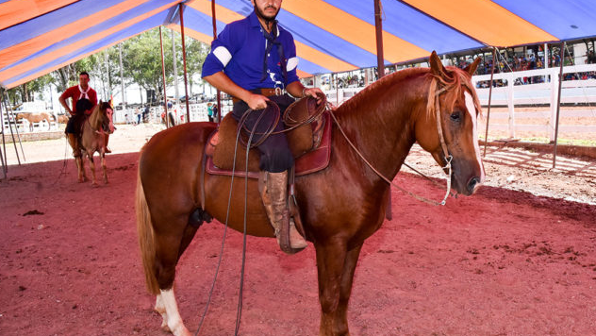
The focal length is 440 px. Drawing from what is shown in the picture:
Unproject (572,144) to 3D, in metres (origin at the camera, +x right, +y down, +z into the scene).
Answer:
(6.83, -0.57, 10.75)

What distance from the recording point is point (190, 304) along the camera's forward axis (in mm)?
4028

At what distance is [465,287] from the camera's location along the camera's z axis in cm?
410

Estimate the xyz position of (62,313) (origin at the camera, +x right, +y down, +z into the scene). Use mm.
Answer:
(-2082, 1290, 3930)

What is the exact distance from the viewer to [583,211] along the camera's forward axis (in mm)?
6381

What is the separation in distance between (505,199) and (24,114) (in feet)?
113

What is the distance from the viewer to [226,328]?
3.54 m

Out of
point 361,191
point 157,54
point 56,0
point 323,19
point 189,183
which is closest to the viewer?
point 361,191

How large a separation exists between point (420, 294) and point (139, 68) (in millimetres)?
57903

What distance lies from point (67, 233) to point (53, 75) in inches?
1772

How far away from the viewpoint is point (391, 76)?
2829 mm

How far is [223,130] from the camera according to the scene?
3100 mm

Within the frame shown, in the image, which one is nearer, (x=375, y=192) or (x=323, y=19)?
(x=375, y=192)

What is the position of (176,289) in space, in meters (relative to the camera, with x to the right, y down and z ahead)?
(-1.20, 1.20, 4.38)

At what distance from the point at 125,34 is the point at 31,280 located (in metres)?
11.0

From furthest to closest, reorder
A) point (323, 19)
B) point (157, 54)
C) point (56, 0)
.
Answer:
point (157, 54), point (323, 19), point (56, 0)

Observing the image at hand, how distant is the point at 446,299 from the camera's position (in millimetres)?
3858

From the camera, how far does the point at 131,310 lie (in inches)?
156

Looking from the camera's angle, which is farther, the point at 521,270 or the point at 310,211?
the point at 521,270

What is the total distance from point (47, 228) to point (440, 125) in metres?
6.46

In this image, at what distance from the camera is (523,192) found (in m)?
7.79

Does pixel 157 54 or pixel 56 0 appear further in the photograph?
pixel 157 54

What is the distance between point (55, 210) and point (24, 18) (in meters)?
3.39
